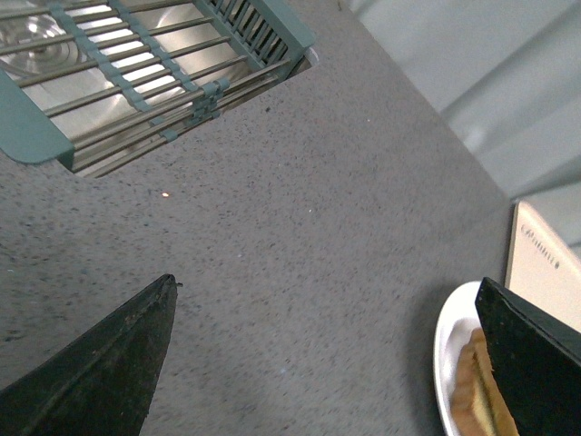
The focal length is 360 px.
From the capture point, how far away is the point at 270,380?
25.0 centimetres

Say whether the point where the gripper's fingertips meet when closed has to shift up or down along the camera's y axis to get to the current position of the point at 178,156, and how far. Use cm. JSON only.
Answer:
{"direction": "up", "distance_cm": 7.1}

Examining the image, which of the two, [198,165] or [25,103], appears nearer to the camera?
[25,103]

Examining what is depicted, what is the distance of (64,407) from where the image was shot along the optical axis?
0.058 meters

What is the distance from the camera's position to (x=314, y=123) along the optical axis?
1.338 feet

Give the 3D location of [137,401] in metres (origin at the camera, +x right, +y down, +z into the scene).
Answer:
(-0.034, 0.040, 0.080)

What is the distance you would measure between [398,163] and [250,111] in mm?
213

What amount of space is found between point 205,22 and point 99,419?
47.0 cm

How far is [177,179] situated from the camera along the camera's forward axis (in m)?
0.278

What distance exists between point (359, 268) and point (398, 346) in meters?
0.078

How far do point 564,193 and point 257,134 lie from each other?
0.520 m

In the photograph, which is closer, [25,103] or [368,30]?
[25,103]

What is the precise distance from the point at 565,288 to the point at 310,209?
1.671 feet

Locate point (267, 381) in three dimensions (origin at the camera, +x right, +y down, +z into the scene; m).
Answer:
(-0.016, 0.109, 0.249)

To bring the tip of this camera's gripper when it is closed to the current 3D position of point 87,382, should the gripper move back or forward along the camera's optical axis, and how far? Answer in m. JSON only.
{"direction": "back", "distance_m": 0.039}

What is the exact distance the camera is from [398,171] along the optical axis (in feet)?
1.503

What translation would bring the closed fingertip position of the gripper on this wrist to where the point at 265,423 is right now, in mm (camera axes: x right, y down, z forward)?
(-27, 113, 134)

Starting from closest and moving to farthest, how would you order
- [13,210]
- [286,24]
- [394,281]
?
[13,210] < [394,281] < [286,24]

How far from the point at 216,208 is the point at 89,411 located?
0.227 meters

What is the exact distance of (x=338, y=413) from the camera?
0.267 metres

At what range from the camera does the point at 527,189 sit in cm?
59.8

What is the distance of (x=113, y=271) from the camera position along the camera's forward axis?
0.225 metres

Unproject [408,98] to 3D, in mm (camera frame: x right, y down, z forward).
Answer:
(188, -197, 571)

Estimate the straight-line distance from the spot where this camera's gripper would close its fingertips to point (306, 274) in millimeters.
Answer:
206

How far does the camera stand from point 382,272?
1.184 feet

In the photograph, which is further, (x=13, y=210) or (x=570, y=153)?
(x=570, y=153)

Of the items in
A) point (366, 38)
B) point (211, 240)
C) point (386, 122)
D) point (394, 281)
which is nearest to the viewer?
point (211, 240)
